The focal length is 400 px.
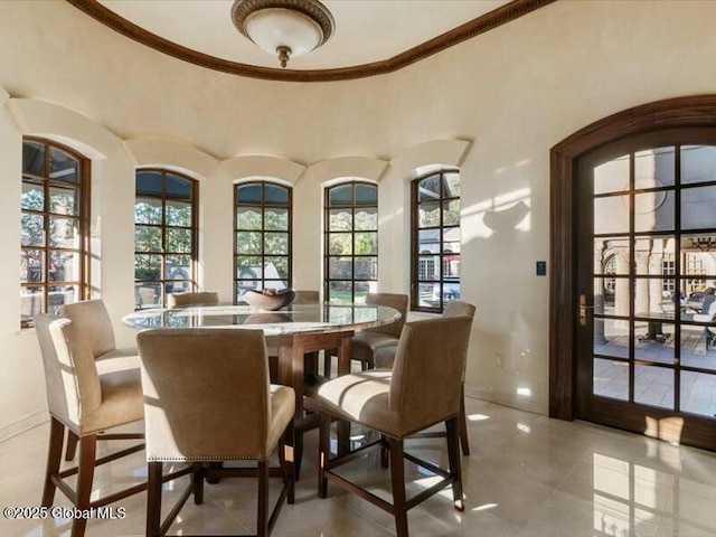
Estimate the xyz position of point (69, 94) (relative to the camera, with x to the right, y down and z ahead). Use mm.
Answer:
(-2262, -1366, 3104)

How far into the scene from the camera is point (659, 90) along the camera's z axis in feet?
8.58

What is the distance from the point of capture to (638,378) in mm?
2824

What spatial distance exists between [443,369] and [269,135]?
3409 millimetres

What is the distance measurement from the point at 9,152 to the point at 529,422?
4.16 meters

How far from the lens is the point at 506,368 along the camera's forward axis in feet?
11.0

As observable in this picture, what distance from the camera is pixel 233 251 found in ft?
13.9

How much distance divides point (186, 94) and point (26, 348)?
2.63 m

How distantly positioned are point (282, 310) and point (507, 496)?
1688 millimetres

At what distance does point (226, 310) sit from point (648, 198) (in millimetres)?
3027

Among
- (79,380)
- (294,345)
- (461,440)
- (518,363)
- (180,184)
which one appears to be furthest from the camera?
(180,184)

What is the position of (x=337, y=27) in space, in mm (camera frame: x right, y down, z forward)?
(-183, -2130, 3492)

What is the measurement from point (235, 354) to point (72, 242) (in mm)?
2769

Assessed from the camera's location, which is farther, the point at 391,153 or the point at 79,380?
the point at 391,153

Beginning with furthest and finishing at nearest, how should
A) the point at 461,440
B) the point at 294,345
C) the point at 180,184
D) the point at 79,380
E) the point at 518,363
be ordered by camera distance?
the point at 180,184, the point at 518,363, the point at 461,440, the point at 294,345, the point at 79,380

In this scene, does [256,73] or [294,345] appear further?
[256,73]

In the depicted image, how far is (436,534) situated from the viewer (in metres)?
1.75

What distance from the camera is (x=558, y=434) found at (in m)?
2.77

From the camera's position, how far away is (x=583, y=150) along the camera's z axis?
9.57ft

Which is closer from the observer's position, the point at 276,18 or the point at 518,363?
the point at 276,18

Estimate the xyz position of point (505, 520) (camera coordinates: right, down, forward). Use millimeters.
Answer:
(686, 1176, 1843)

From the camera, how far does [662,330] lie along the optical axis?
107 inches

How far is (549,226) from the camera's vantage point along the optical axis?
309cm
